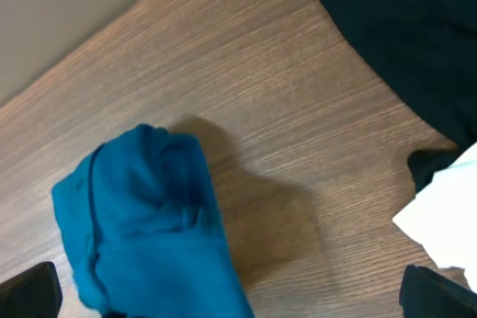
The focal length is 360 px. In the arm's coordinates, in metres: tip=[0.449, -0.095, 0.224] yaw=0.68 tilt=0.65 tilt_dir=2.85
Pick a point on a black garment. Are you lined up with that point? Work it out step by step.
Black garment: at (420, 8)
Going straight down, the gripper lands at: (344, 216)
Error right in the image ~ 0.064 m
Error up in the image ~ 0.167 m
Image right, in the arm's axes = (cos(yaw), sin(yaw)) = (cos(0.68), sin(0.68)) = (0.778, 0.629)
Image up, in the arm's axes = (-sin(yaw), cos(yaw)) = (-0.629, 0.778)
Move = error right * image right + error up * image up = 0.064 * (0.778, 0.629) + 0.167 * (-0.629, 0.778) = (-0.055, 0.170) m
Target = tip + move = (0.449, -0.095) + (-0.055, 0.170) = (0.394, 0.075) m
Distance to move = sqrt((-0.055)**2 + 0.170**2) = 0.179 m
Lined up (within 0.02 m)? 0.179 >= 0.02, so no
